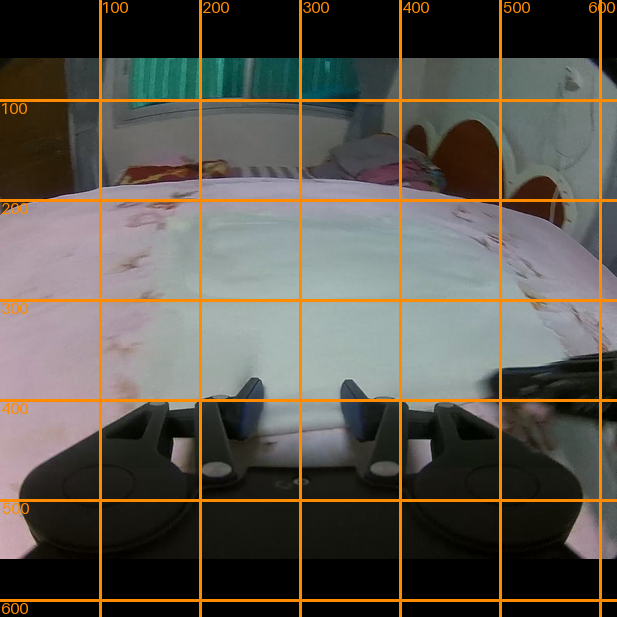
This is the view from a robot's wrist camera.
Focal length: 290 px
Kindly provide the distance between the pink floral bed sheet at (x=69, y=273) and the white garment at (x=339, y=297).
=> 10.8 inches
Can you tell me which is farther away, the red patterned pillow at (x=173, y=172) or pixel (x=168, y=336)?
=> the red patterned pillow at (x=173, y=172)
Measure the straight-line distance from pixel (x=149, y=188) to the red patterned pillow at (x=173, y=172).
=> 36.0 inches
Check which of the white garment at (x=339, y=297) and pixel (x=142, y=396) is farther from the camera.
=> the white garment at (x=339, y=297)
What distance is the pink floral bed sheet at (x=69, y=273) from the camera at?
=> 8.7 inches
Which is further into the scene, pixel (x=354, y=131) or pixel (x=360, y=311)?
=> pixel (x=354, y=131)
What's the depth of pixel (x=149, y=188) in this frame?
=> 16.2 inches
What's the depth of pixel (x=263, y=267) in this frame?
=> 9.8 inches
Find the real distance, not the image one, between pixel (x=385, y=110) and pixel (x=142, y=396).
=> 84.0 inches
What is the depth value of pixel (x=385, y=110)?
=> 59.7 inches
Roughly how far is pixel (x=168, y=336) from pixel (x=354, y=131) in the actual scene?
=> 77.1 inches
